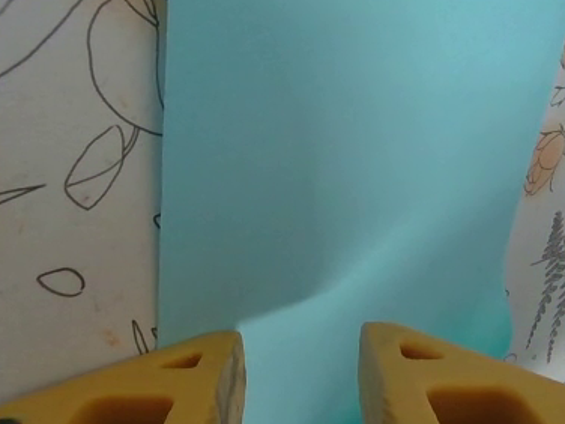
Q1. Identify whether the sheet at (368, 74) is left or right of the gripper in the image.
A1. right

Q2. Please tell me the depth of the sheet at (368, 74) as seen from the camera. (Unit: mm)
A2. 91

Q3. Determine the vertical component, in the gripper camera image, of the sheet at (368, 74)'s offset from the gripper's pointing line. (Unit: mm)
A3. up by 41

